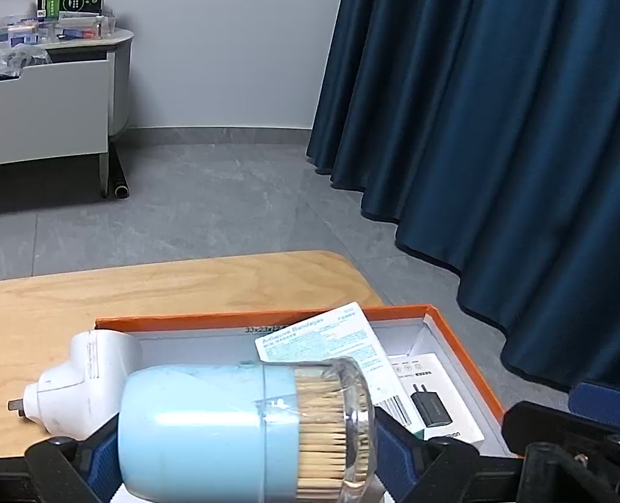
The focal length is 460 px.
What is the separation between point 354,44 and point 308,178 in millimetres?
466

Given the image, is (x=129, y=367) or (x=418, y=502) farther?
(x=129, y=367)

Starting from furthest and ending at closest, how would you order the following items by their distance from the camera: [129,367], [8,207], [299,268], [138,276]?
[8,207], [299,268], [138,276], [129,367]

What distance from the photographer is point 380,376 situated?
0.225 m

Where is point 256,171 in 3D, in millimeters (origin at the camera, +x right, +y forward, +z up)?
(-166, 1456, 259)

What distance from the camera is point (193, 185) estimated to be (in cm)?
128.3

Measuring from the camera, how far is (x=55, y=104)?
2.755 ft

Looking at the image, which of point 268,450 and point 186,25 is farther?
point 186,25

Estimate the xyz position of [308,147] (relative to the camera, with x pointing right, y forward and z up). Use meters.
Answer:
(0.000, 1.590, 0.366)

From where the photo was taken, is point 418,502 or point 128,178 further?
point 128,178

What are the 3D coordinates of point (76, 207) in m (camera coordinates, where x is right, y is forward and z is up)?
(-0.590, 1.068, 0.127)

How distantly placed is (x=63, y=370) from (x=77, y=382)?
1.2 cm

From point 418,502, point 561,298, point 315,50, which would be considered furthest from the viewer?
point 315,50

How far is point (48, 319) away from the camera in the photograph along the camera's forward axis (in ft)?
0.895

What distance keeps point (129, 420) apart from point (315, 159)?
1.500 meters

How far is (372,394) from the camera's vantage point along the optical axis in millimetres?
218

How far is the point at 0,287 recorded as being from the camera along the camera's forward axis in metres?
0.286

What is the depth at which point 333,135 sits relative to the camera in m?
1.466

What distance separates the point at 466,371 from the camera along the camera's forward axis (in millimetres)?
264

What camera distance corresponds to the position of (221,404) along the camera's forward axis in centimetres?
10.3

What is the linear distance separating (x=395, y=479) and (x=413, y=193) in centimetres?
112.2

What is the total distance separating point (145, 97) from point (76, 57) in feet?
1.611

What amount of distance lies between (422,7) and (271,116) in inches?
29.03
